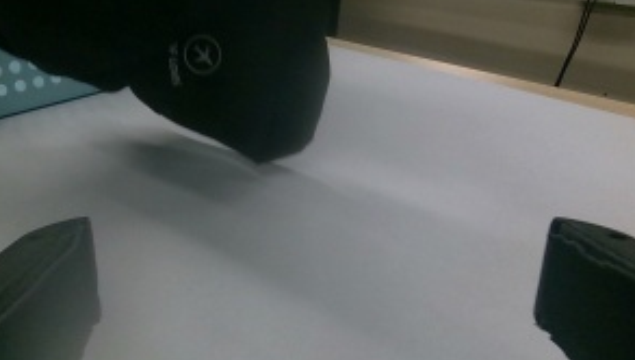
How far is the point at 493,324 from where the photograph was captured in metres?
0.202

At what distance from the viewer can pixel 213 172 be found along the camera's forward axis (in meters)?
0.306

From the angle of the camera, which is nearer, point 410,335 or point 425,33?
point 410,335

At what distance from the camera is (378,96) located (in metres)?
0.432

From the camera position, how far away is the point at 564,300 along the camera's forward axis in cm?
8.6

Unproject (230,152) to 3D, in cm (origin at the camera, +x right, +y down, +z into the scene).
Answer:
(-6.2, -1.9, 33.0)

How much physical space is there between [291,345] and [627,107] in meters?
0.443

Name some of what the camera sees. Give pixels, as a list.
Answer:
- garment (174, 33)

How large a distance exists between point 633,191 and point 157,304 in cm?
28.2

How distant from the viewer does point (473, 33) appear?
149.5cm

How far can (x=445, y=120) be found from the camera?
38.9cm

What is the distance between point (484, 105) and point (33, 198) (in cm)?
35.4

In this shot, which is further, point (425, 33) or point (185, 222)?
point (425, 33)

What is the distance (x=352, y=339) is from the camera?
7.53 inches

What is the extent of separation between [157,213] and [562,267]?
0.223 metres

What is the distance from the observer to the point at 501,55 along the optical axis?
147.5 centimetres

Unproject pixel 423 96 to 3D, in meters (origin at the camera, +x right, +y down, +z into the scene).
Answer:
(0.093, -0.074, 0.433)

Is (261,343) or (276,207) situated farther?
(276,207)
